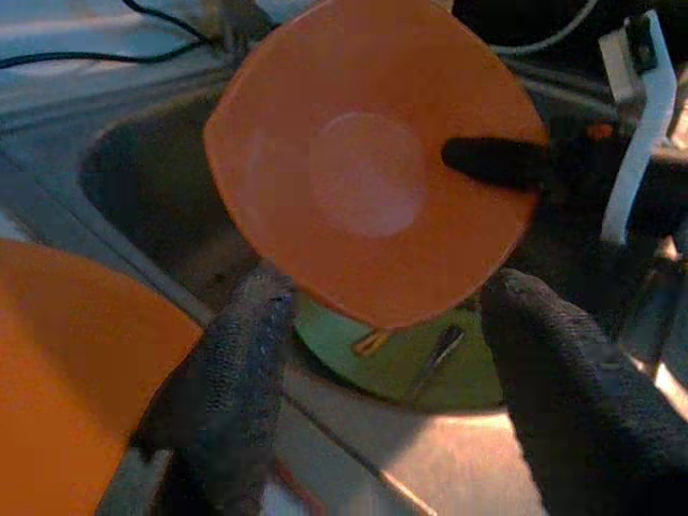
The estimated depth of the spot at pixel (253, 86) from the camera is 23.8 cm.
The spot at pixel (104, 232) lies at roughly 23.8 cm from the camera.
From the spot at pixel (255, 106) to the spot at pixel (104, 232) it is 10.8 cm.
